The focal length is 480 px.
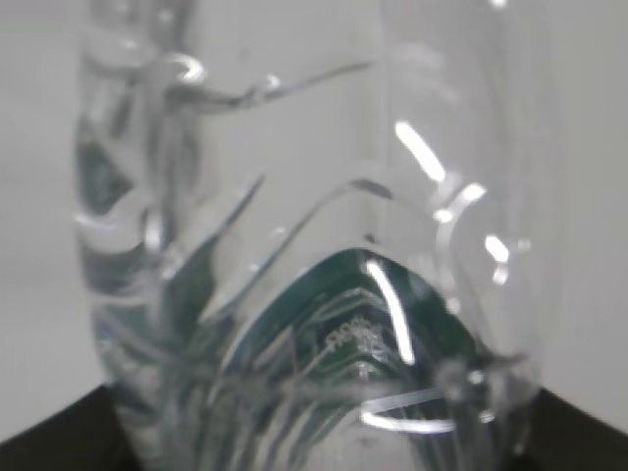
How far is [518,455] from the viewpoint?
6.4cm

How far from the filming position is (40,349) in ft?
0.761

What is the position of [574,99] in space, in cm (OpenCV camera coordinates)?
(16.5, -7.6, 31.1)

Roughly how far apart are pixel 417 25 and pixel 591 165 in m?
0.152

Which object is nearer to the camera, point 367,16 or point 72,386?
point 72,386

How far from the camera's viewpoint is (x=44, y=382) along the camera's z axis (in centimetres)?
22.5

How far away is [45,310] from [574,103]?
1.100 ft

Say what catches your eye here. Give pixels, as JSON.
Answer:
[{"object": "clear ribbed bottle", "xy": [314, 225]}]

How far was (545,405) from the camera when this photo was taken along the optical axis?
7.6cm

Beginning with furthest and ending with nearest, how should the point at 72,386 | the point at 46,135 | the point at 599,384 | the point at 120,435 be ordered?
the point at 46,135
the point at 599,384
the point at 72,386
the point at 120,435

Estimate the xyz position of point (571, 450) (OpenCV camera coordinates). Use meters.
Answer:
(0.033, 0.030, 0.062)

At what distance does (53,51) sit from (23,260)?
13.6 cm

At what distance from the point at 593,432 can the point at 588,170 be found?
0.270m

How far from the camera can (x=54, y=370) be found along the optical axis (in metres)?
0.227

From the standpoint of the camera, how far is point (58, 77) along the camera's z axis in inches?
12.68

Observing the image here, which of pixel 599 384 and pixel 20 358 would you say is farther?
pixel 599 384

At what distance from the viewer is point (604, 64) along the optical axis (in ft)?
1.010

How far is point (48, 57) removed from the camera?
1.027ft
